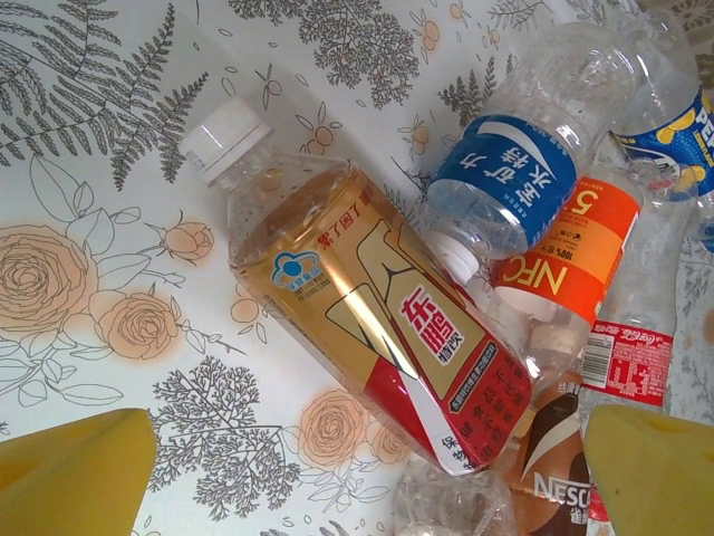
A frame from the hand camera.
At a constant speed, which of the brown coffee bottle @ column 552, row 482 or the amber tea bottle @ column 357, row 324 would the camera reach sooner if heading straight for it?
Options: the brown coffee bottle | the amber tea bottle
the amber tea bottle
Hit the blue-labelled bottle @ column 502, row 184 sideways toward the nearest side edge of the frame. Which way is that, left or right?
Options: right | left
right
If this picture were rotated 90 degrees counterclockwise, which of the blue-labelled bottle @ column 502, row 184 or the amber tea bottle @ column 357, row 324 would be further left?
Options: the amber tea bottle | the blue-labelled bottle
the blue-labelled bottle
To bring the amber tea bottle @ column 357, row 324 toward the brown coffee bottle @ column 552, row 482, should the gripper drag it leftward in the image?
Options: no | yes
no
Is it false that the brown coffee bottle @ column 552, row 482 is closer to the camera than the amber tea bottle @ column 357, row 324?
Options: yes | no
yes
Taking error as where the robot ended minus where it should be, in image x increasing rightward: if it should be at the blue-labelled bottle @ column 502, row 184 but ended at the amber tea bottle @ column 357, row 324, is the error negative or positive?
Options: negative | positive
negative
